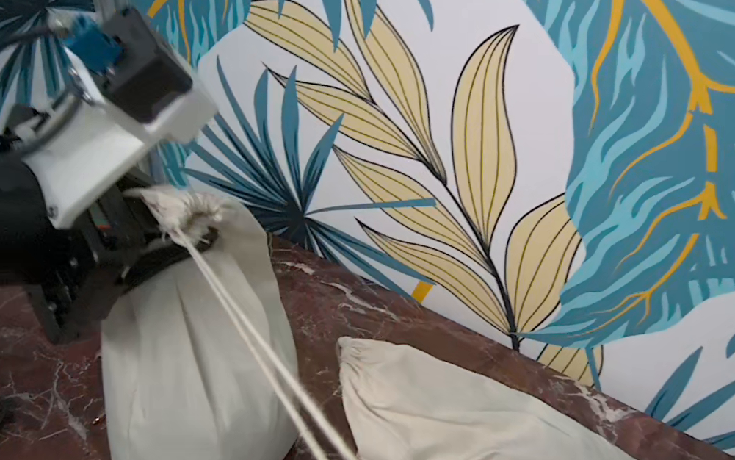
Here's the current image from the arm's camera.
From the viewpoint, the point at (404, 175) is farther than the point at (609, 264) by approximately 12 centimetres.
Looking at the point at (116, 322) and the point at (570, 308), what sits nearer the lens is the point at (116, 322).
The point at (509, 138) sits 54 centimetres from the camera.
